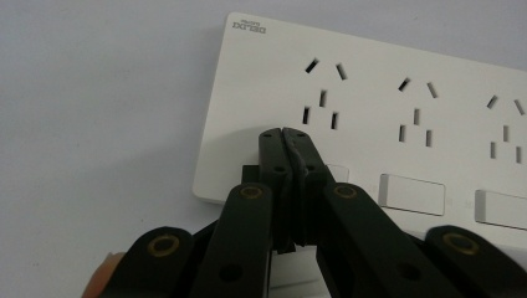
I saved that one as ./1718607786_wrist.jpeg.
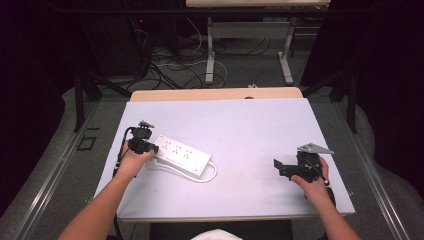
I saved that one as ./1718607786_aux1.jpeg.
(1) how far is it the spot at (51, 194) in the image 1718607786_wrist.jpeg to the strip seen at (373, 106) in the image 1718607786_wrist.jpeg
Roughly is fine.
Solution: Estimated: 15 centimeters.
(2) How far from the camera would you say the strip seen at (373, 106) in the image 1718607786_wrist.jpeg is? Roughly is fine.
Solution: Roughly 12 centimeters.
